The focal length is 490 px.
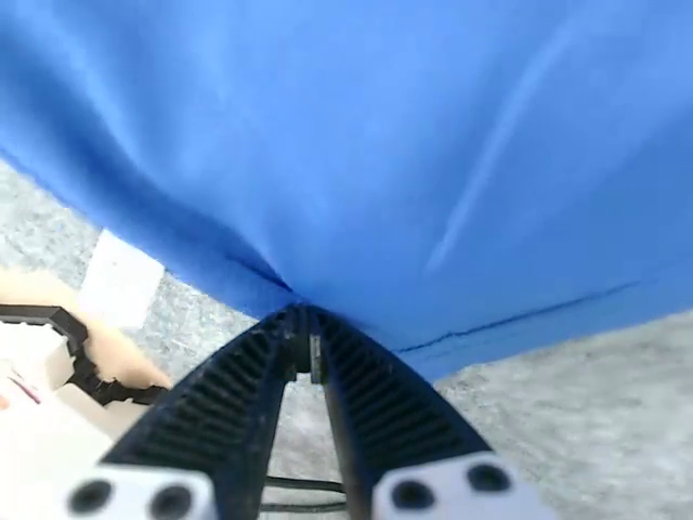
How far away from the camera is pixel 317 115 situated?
0.105 m

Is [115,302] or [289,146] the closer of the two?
[289,146]

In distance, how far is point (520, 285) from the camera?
0.376ft

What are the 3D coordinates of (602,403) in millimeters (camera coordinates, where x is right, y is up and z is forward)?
(70, -40, 132)

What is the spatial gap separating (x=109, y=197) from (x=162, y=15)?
57mm

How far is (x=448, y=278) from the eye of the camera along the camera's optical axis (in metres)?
0.120

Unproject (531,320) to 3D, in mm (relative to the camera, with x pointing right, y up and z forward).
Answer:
(46, -16, 120)

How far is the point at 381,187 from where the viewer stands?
0.364 ft

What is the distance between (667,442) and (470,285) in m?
0.073

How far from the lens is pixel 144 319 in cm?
17.8

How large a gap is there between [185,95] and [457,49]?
6.2cm

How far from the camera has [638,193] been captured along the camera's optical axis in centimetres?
9.3

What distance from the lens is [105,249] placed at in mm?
160

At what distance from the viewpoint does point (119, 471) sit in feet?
0.251

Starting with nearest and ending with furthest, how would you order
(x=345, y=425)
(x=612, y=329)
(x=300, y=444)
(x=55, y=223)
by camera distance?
(x=345, y=425), (x=612, y=329), (x=55, y=223), (x=300, y=444)

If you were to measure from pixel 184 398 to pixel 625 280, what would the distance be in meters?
0.094

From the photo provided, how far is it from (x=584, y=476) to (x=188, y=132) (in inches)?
6.07

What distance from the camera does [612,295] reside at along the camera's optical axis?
108 millimetres

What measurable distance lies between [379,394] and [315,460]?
12.3 cm

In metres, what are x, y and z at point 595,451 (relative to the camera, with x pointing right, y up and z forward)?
(0.075, -0.058, 0.145)

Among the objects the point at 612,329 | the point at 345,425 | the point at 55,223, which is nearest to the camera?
the point at 345,425

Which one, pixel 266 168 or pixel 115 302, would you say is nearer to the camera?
pixel 266 168

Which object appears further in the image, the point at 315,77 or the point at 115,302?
the point at 115,302
